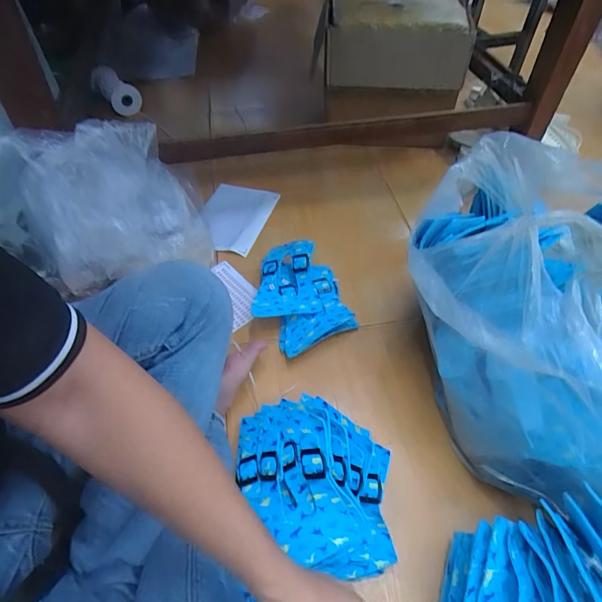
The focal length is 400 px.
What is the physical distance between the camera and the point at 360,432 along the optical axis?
49.6 cm

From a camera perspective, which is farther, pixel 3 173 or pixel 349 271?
pixel 349 271

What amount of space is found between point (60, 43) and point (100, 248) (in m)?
0.829

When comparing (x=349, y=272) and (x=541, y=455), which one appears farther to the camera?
(x=349, y=272)

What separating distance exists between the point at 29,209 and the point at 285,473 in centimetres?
54.4

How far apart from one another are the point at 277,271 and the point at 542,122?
23.06 inches

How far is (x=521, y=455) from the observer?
43.3cm

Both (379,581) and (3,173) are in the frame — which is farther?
(3,173)

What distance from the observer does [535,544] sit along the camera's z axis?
378 mm

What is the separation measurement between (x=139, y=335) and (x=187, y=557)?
0.224 m

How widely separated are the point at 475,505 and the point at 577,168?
0.453m

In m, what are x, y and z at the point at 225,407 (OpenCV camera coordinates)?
(-0.106, 0.149, 0.558)

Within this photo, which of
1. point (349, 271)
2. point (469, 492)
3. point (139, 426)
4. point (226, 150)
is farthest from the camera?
point (349, 271)

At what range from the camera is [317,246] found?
880 mm

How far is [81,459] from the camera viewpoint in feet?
0.930

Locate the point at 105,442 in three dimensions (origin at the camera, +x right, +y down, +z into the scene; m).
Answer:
(-0.138, 0.100, 0.282)

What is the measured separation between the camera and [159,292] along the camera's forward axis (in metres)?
0.441

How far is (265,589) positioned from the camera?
0.304 meters

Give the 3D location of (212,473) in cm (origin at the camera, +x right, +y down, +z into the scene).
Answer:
(-6.9, 13.4, 31.1)

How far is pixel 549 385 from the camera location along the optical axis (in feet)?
1.411

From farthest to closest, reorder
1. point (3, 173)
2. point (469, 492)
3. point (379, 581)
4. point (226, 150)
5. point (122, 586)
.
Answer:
point (226, 150) → point (3, 173) → point (469, 492) → point (379, 581) → point (122, 586)

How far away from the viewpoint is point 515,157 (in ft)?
1.777

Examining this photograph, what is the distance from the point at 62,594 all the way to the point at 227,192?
2.523 ft
